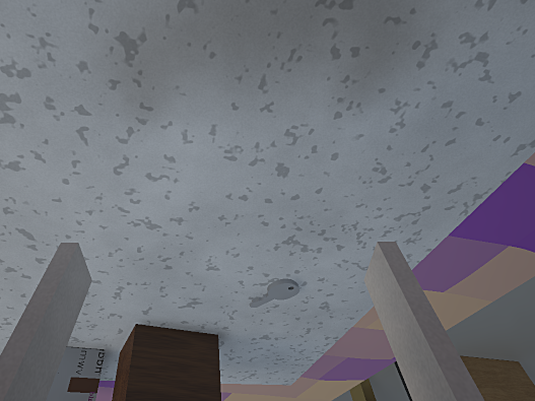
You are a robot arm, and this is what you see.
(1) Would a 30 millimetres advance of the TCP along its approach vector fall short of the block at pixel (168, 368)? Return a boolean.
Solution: true
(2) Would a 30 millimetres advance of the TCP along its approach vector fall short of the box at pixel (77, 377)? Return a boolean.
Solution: true
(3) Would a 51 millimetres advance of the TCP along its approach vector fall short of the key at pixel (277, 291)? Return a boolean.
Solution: true
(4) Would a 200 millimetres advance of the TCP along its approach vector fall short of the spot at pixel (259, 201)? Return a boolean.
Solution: false
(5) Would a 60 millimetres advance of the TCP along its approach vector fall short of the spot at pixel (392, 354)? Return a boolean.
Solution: true
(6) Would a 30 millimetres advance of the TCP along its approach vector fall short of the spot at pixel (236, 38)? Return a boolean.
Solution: true
